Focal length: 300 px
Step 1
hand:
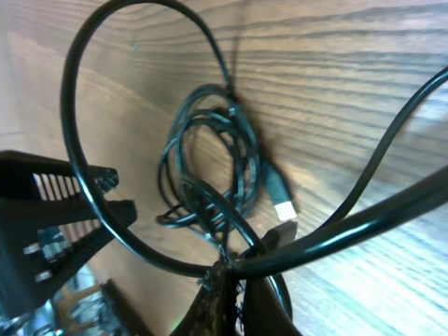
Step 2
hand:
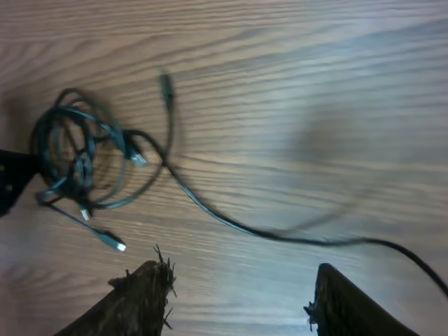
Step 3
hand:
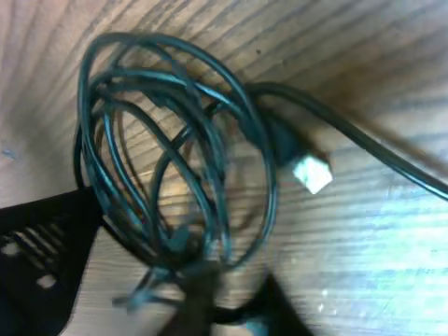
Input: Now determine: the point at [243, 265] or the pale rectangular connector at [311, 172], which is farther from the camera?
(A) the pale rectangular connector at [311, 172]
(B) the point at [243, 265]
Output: B
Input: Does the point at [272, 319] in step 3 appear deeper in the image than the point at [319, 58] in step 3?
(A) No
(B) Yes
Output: A
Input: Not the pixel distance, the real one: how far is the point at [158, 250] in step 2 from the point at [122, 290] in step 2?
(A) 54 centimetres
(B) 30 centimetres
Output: B
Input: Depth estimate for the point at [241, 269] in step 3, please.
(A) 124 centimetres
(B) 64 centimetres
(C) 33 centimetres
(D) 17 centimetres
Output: D
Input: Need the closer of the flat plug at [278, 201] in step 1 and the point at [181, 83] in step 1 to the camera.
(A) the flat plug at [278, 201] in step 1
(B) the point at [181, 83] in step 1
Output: A
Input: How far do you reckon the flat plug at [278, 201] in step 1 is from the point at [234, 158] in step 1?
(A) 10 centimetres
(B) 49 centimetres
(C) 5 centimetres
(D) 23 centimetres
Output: C
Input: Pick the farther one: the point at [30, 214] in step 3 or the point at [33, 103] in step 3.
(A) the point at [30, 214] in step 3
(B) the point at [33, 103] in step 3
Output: B
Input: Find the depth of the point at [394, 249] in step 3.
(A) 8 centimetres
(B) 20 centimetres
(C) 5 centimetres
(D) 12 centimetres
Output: D
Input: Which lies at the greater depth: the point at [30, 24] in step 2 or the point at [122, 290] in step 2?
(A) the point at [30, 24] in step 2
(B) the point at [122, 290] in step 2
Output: A
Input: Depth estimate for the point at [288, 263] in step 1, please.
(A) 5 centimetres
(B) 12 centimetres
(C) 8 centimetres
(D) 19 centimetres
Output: C
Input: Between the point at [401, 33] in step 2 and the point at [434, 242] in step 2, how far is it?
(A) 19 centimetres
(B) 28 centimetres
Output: A
